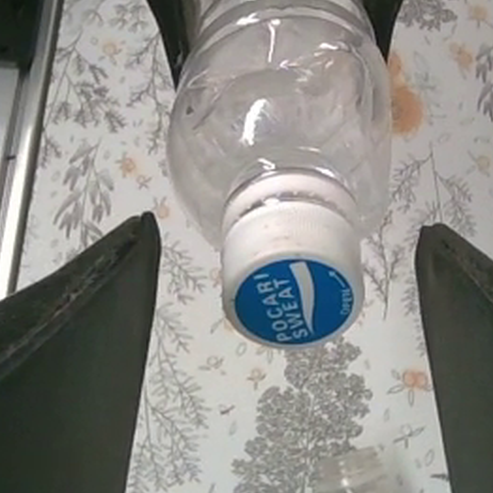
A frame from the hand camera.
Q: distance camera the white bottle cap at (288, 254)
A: Roughly 145 mm.
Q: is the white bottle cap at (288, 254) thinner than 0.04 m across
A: yes
